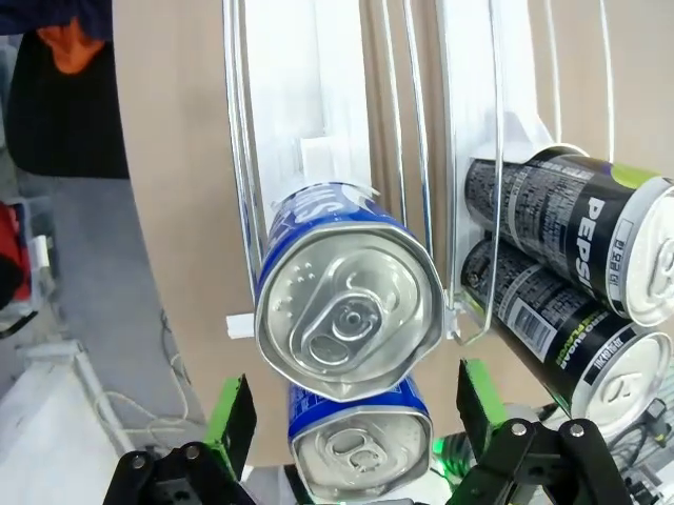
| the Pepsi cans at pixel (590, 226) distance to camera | 4.6 inches |
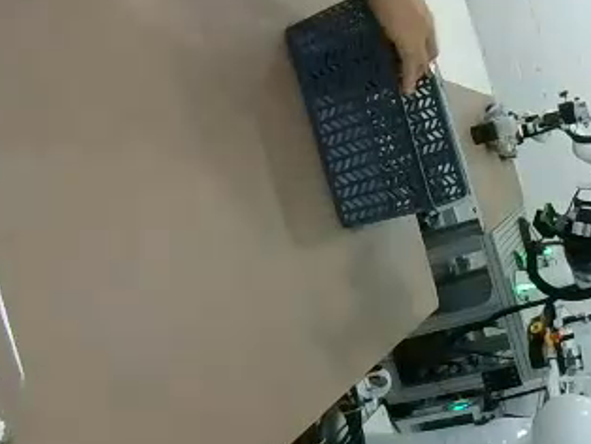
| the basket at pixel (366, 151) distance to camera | 33.2 inches |
